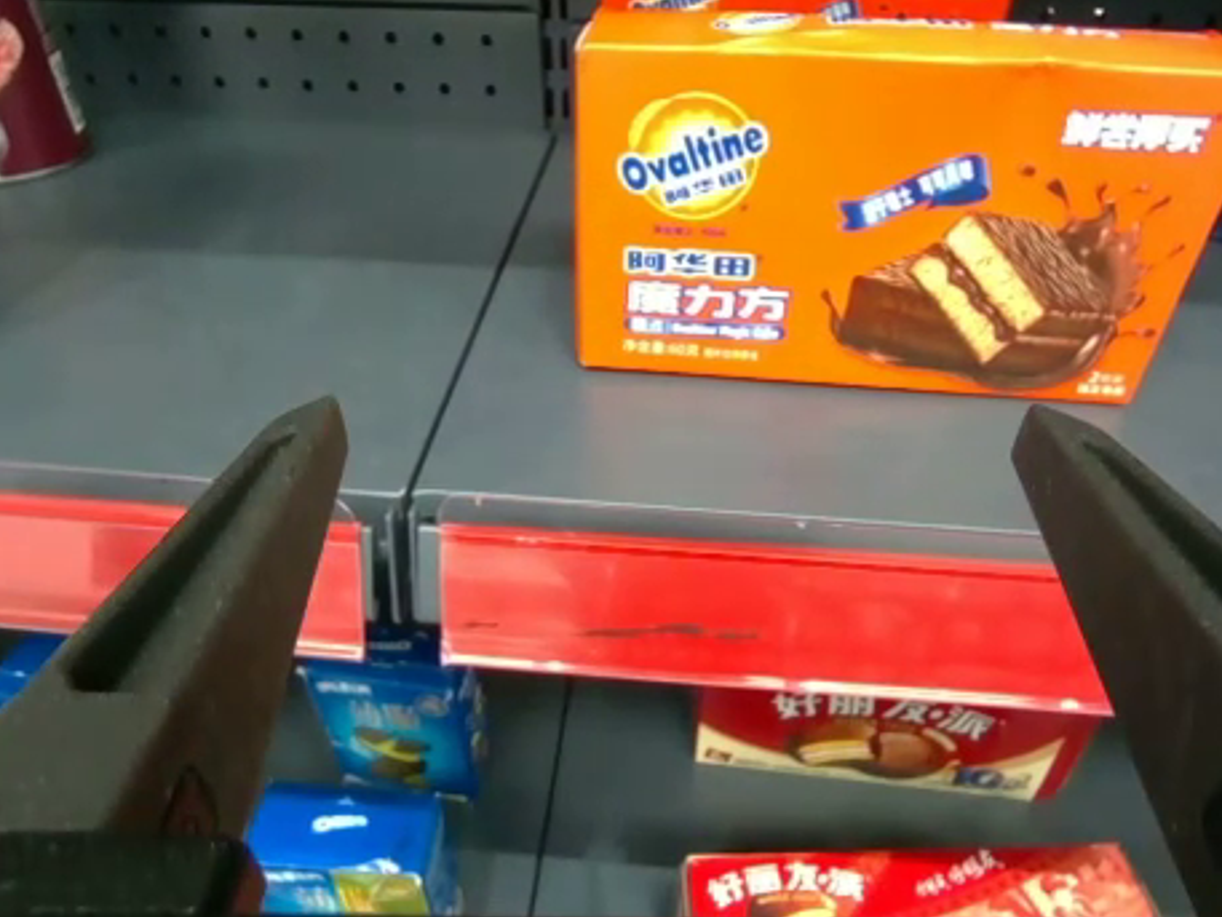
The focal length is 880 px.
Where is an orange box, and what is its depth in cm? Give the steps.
Location: (899, 204)
Endpoints: (578, 181), (1213, 222)
Apparent size = √((1213 − 578)² + (222 − 181)²) = 636 px
Real size ≈ 17.4 cm
Depth = focal length × real size ÷ apparent size = 880 × 17.4 ÷ 636 = 24.1 cm
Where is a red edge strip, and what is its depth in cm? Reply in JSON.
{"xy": [648, 608], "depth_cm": 24.2}
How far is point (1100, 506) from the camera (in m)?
0.10
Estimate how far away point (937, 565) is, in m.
0.23
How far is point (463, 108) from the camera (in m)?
0.46
